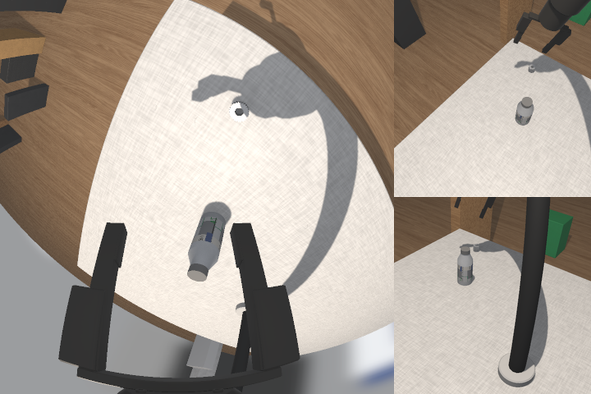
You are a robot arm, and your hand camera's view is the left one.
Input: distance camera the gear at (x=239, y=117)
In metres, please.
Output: 0.223 m.
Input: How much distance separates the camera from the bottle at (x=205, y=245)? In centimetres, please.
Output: 27.9 cm.
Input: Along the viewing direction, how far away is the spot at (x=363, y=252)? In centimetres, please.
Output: 30.7 cm.
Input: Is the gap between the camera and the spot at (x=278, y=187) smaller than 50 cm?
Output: Yes.
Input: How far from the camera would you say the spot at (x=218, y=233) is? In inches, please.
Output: 12.1 in.
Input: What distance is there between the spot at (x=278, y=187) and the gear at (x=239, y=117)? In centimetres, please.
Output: 13.3 cm.
